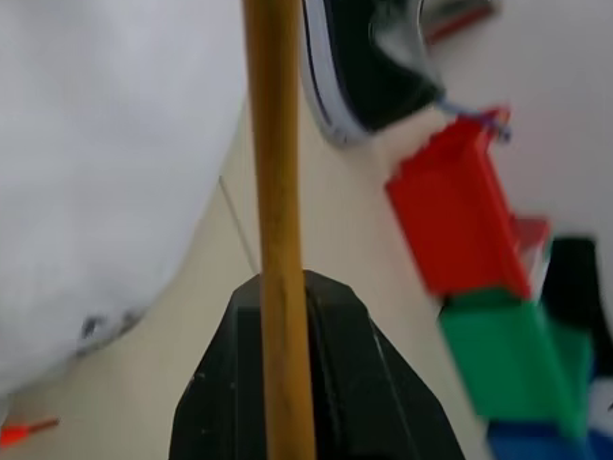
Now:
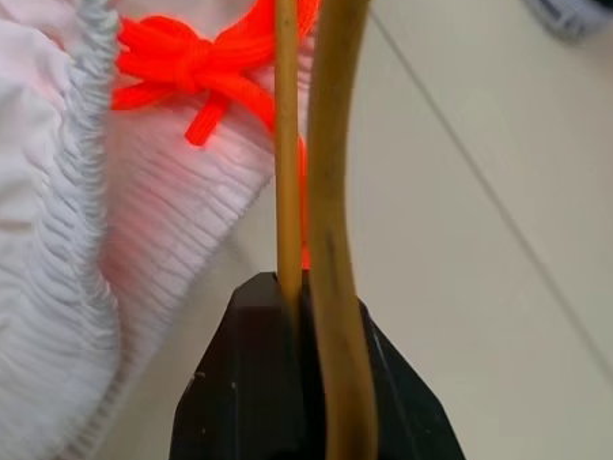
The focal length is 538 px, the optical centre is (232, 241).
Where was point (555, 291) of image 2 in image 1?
hidden
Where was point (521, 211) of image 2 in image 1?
hidden
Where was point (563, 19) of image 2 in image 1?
[333, 127]
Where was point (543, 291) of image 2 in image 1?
hidden
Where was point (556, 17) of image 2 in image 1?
[329, 124]
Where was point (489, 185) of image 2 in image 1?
[247, 242]
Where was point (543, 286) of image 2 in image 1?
hidden
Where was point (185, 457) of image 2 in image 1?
on the gripper
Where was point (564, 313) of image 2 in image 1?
hidden
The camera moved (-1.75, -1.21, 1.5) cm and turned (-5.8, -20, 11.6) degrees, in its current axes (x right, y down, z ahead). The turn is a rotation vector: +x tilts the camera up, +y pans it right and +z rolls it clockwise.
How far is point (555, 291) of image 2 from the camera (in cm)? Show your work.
In image 1: hidden, so can't triangulate
Depth ≈ 24.1 cm
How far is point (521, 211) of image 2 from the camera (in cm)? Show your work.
In image 1: hidden, so can't triangulate
Depth ≈ 24.4 cm
